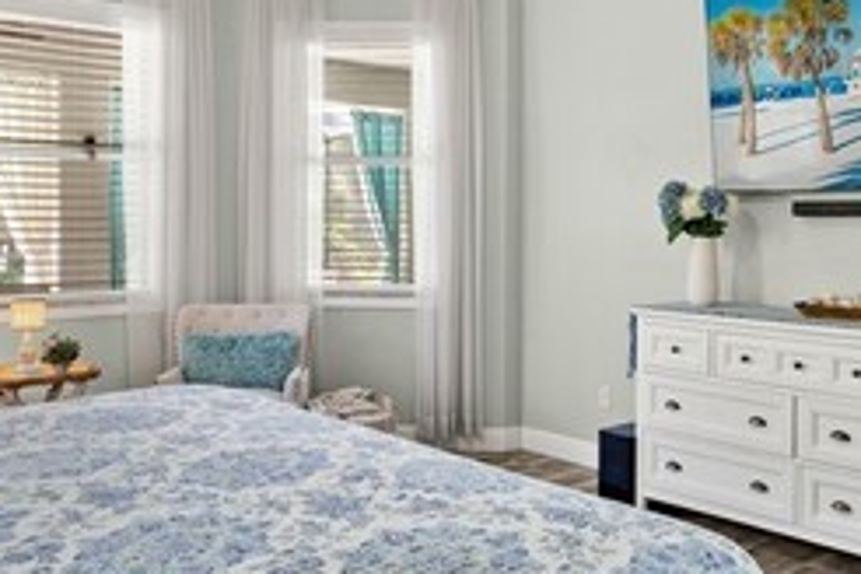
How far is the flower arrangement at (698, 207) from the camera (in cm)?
412.5
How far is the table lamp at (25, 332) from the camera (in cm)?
397.3
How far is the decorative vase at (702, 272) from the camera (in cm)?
412.9
